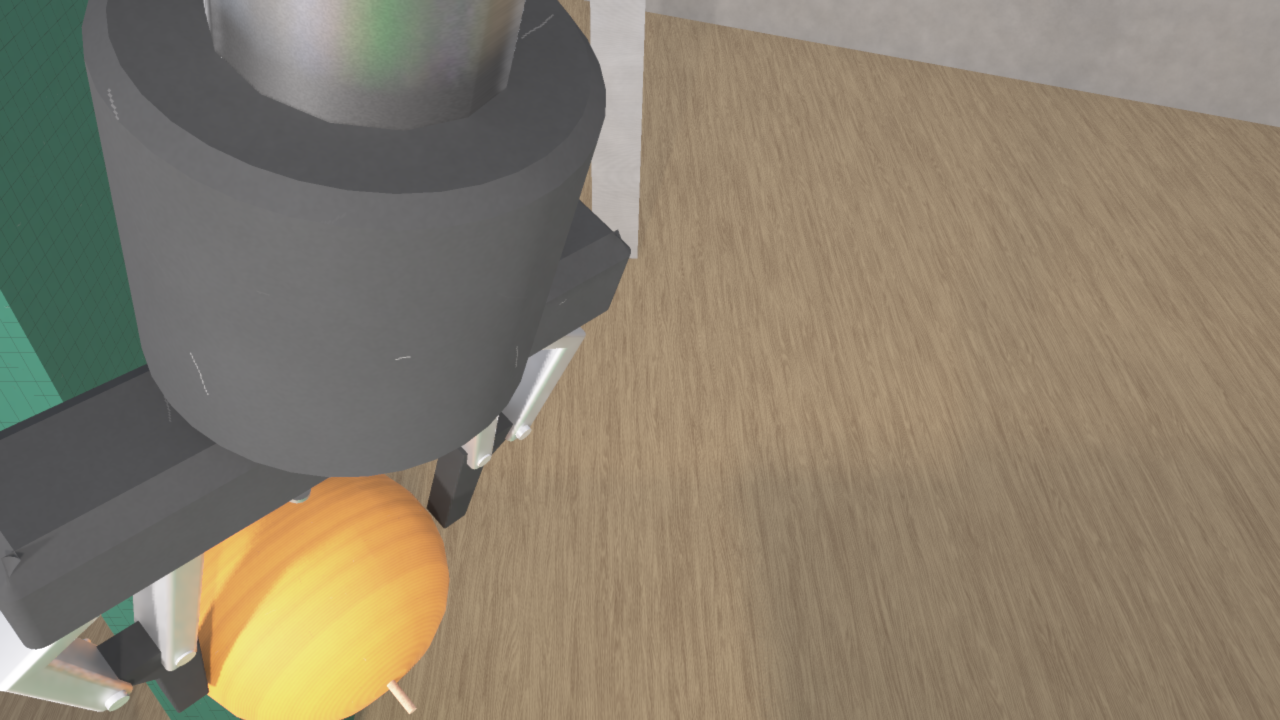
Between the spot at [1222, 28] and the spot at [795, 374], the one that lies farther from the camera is the spot at [1222, 28].
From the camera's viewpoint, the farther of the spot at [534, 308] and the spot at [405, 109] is the spot at [534, 308].
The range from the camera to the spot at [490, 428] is 250 mm.
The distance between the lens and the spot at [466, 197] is 116 mm.
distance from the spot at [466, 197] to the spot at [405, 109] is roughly 13 mm
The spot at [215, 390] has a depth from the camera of 141 mm.
